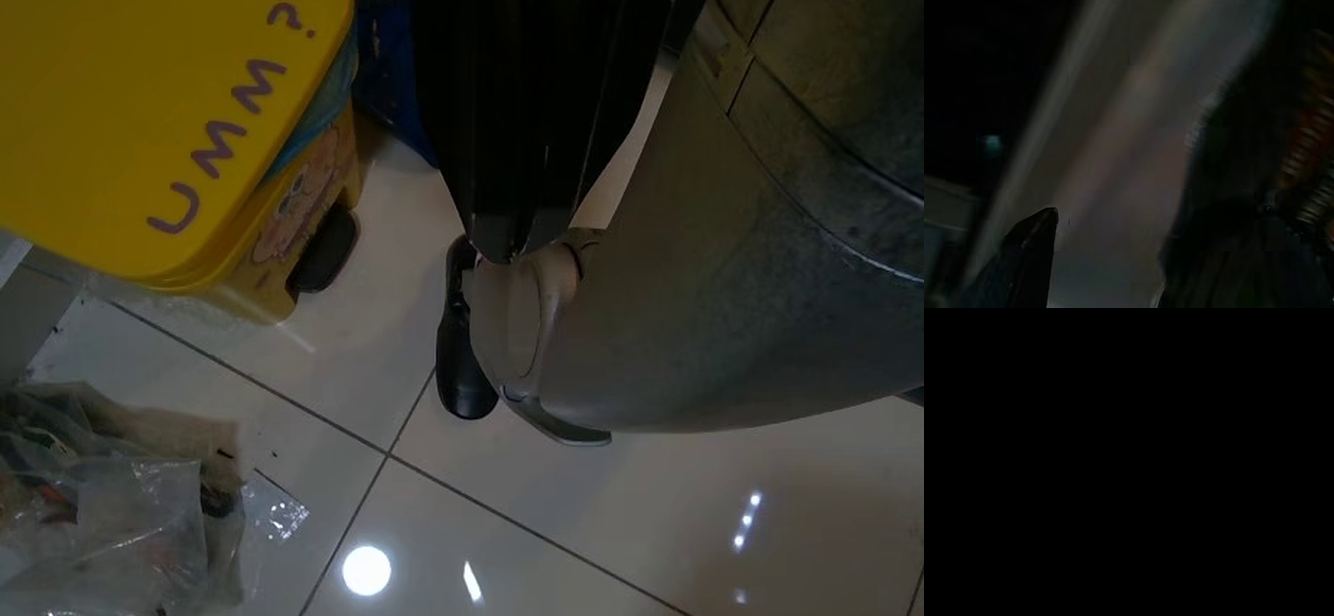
**I'd like the distance from the camera to the surface at [1294, 293].
(A) 5.3 centimeters
(B) 3.2 centimeters
(C) 8.7 centimeters**
C

**Which has the larger distance to the camera, the surface at [1245, 236] or the surface at [1324, 254]?
(A) the surface at [1324, 254]
(B) the surface at [1245, 236]**
B

**I'm wondering how far the surface at [1294, 293] is from the surface at [1324, 254]. [centimeters]**
1.3 centimeters

